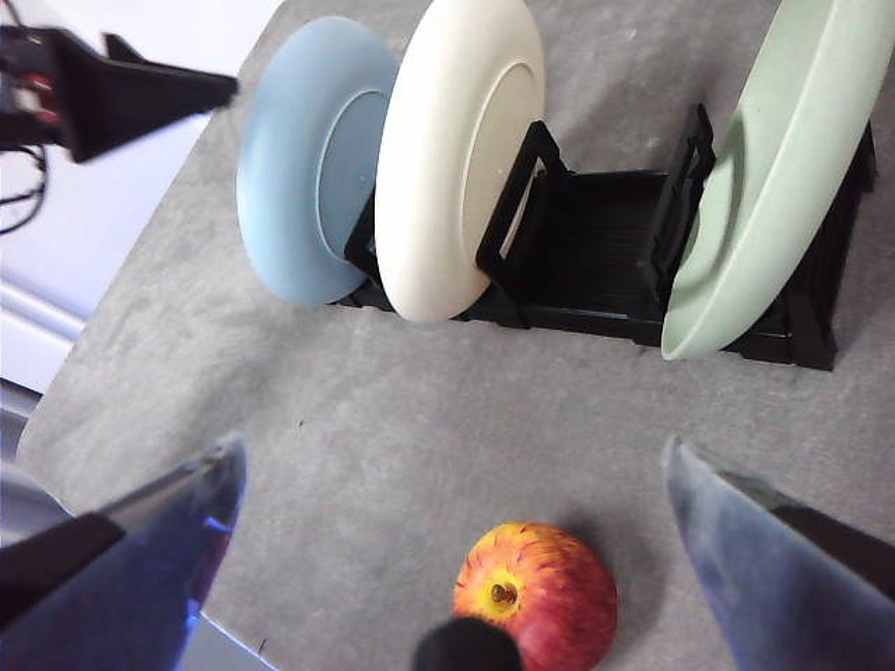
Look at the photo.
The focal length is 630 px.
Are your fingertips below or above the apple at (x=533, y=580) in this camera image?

above

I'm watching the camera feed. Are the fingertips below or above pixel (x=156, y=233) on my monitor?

below

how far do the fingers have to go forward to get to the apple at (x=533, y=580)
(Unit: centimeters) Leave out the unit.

10.2

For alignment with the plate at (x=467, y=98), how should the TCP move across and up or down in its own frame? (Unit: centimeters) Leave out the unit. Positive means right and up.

0.5, 6.8

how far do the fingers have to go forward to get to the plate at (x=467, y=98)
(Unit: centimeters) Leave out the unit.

20.4

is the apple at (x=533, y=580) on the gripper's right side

yes

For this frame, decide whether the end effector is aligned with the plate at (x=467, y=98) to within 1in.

no

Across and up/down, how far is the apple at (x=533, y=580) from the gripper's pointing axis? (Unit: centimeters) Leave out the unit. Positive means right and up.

3.3, -12.7

